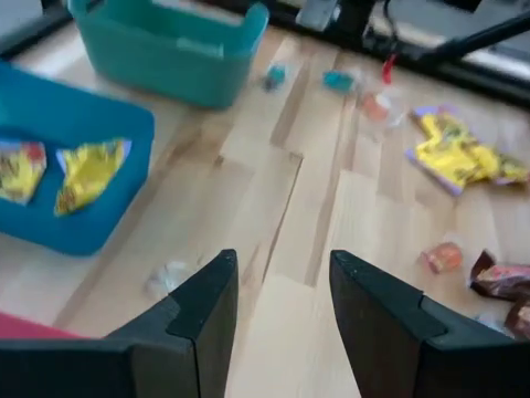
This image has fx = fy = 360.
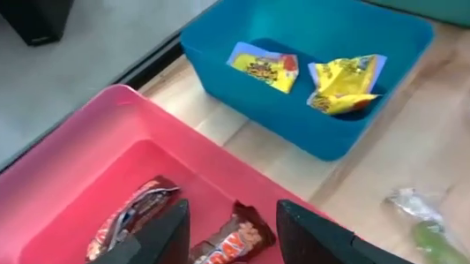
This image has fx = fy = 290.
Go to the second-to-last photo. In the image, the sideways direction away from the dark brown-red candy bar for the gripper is left.
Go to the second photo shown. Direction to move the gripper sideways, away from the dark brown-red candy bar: right.
